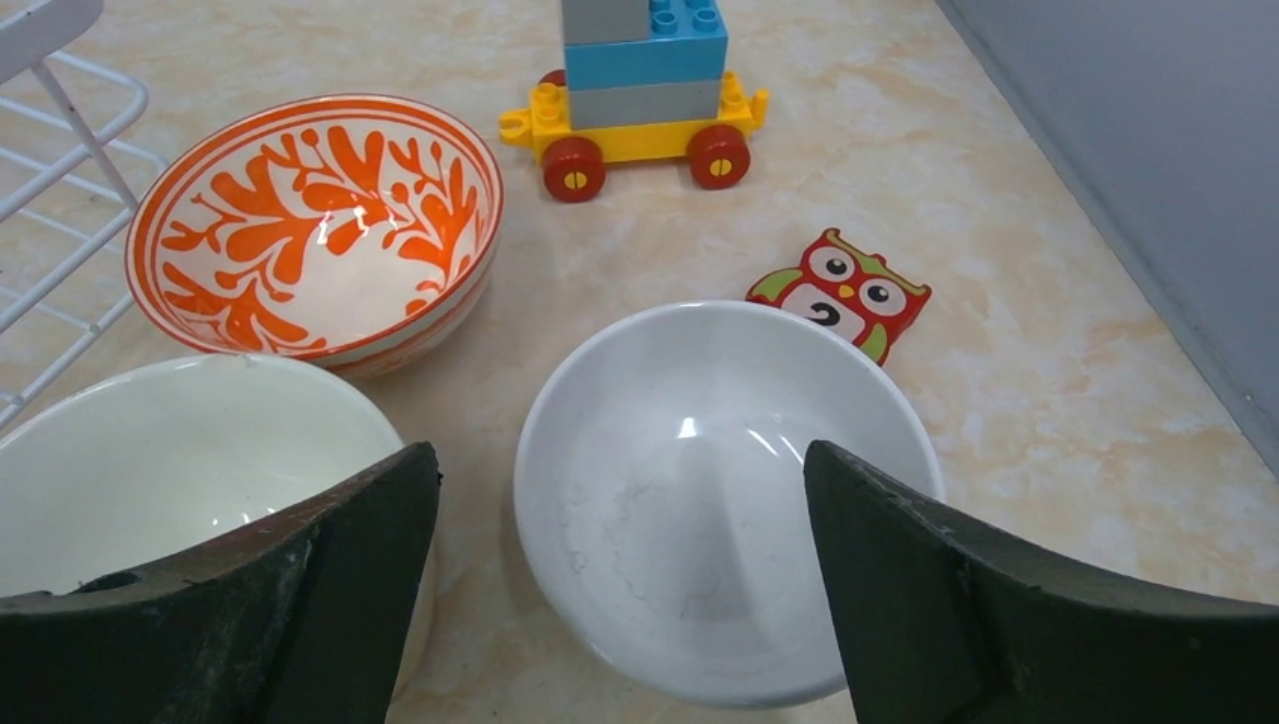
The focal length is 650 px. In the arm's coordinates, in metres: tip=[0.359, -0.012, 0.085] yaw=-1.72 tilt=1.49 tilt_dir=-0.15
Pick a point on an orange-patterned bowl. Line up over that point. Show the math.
Orange-patterned bowl: pixel (317, 227)
Going straight down, the gripper lands at: (624, 556)
Error right in the image ≈ -0.120 m
Error up in the image ≈ 0.119 m
Image right, in the arm's axes = (cos(yaw), sin(yaw)) = (cos(-1.72), sin(-1.72)) = (-0.149, -0.989)
Image up, in the arm's axes = (-sin(yaw), cos(yaw)) = (0.989, -0.149)
Move = error right * image right + error up * image up = -0.120 * (-0.149, -0.989) + 0.119 * (0.989, -0.149) = (0.136, 0.101) m
Goal = tip + move = (0.359, -0.012) + (0.136, 0.101) = (0.495, 0.089) m
Length of the move = sqrt(0.136^2 + 0.101^2) = 0.169 m
Already lined up (within 0.02 m)? 0.169 >= 0.02, so no
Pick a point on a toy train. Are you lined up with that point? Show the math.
Toy train: pixel (640, 91)
Going straight down, the gripper lands at: (624, 556)
Error right in the image ≈ 0.004 m
Error up in the image ≈ 0.176 m
Image right, in the arm's axes = (cos(yaw), sin(yaw)) = (cos(-1.72), sin(-1.72)) = (-0.149, -0.989)
Image up, in the arm's axes = (-sin(yaw), cos(yaw)) = (0.989, -0.149)
Move = error right * image right + error up * image up = 0.004 * (-0.149, -0.989) + 0.176 * (0.989, -0.149) = (0.173, -0.030) m
Goal = tip + move = (0.359, -0.012) + (0.173, -0.030) = (0.532, -0.042) m
Length of the move = sqrt(0.173^2 + (-0.030)^2) = 0.176 m
Lined up (within 0.02 m)? 0.176 >= 0.02, so no
